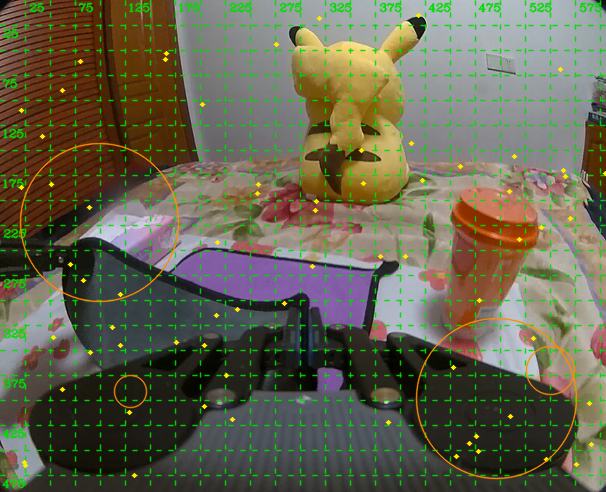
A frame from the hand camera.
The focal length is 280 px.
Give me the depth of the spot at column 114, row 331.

18.8 centimetres.

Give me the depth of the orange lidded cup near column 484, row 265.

18.8 centimetres.

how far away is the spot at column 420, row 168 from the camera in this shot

71.5 centimetres.

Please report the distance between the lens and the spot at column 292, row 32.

59.5 centimetres.

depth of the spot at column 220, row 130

173.2 centimetres.

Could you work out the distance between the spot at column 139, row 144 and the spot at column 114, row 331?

159.4 centimetres.

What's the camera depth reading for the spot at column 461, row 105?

115.4 centimetres.

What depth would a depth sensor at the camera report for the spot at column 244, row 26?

127.3 centimetres.

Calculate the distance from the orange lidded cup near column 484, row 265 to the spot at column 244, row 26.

181.0 centimetres.

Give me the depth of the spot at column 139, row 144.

136.9 centimetres.

